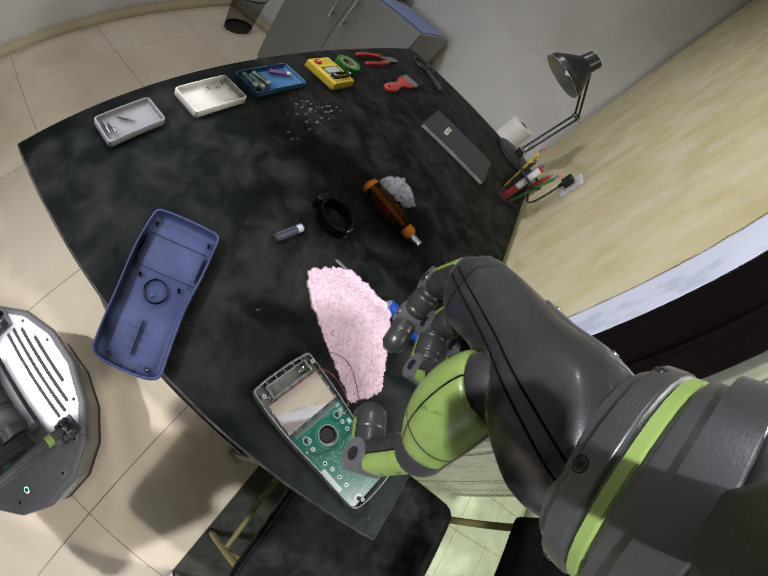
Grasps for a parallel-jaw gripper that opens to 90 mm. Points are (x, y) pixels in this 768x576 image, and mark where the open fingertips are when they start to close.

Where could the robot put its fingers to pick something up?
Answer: [[303, 216], [360, 226]]

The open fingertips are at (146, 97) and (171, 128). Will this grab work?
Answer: No

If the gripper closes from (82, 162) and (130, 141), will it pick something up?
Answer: No

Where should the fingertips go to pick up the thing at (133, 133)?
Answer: [[95, 138], [141, 121]]

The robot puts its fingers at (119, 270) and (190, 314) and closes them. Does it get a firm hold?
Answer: Yes

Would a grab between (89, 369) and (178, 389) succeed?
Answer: No

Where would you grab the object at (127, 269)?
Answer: [[118, 273], [194, 307]]

